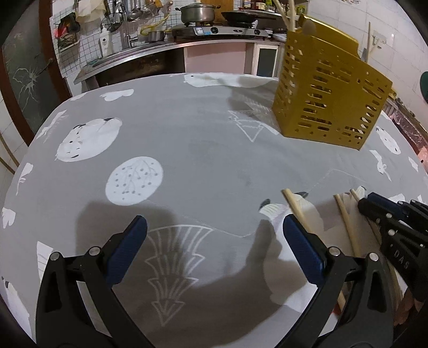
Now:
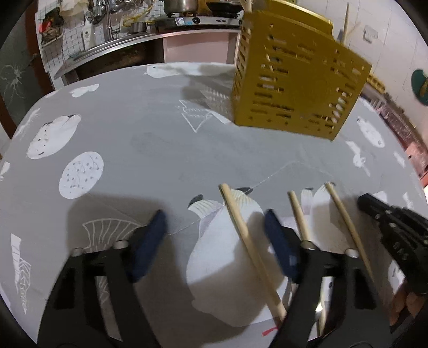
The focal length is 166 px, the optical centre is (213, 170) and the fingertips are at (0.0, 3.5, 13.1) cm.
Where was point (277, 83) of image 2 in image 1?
[321, 100]
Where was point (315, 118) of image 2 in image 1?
[347, 131]
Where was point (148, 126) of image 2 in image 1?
[204, 134]
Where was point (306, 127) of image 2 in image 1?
[339, 138]
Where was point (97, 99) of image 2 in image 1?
[136, 104]
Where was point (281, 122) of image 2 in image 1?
[320, 134]
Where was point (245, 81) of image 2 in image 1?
[296, 98]
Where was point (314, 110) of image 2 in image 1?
[347, 124]
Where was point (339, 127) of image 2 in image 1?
[365, 138]
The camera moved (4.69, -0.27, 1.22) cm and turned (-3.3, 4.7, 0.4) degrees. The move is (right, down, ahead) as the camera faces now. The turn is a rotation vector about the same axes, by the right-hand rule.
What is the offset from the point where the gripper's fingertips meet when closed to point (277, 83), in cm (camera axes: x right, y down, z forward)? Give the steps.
Same point in image 1: (321, 100)
Lens distortion: too large to triangulate
Depth by eye ≈ 13.9 cm
Right of the camera ≈ 6.3 cm
Down from the camera ≈ -8.7 cm
From the fingertips = (right, down, depth) − fingertips = (6.3, -8.7, 13.9) − (0.0, 3.5, 13.1) = (6.3, -12.2, 0.8) cm
Would closing now pinch that exact spot? no
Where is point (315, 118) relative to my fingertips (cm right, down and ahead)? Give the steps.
Same point in image 1: (347, 131)
Lens distortion: too large to triangulate
Depth by eye ≈ 16.8 cm
Right of the camera ≈ 12.5 cm
Down from the camera ≈ -6.3 cm
From the fingertips = (right, down, depth) − fingertips = (12.5, -6.3, 16.8) − (0.0, 3.5, 13.1) = (12.5, -9.8, 3.7) cm
Would closing now pinch that exact spot? no
